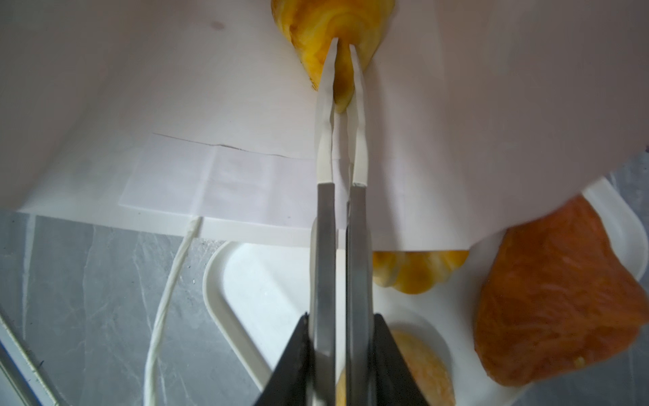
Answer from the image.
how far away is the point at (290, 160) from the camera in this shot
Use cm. about 15.0 centimeters
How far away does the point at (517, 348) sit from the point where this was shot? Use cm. about 15.0 centimeters
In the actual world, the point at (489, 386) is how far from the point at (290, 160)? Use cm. about 22.3 centimeters
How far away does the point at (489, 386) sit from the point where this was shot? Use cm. about 17.9 centimeters
